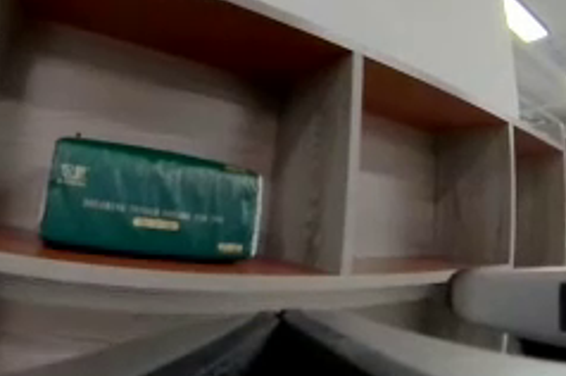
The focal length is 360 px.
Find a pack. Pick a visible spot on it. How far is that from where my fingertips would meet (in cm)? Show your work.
Where the fingertips would meet: at (291, 307), depth ≈ 11.0 cm
Pack: at (151, 203), depth ≈ 24.4 cm
Ahead = object depth - fingertip depth = 24.4 - 11.0 = 13.4 cm
Right of the fingertips ≈ -8.9 cm
Down from the fingertips ≈ -1.0 cm
Straight-line distance = √(ahead² + right² + down²) = √(13.4² + (-8.9)² + (-1.0)²) = 16.1 cm
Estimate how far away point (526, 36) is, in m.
2.355
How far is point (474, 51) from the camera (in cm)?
69.6
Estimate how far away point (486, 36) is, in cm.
73.8
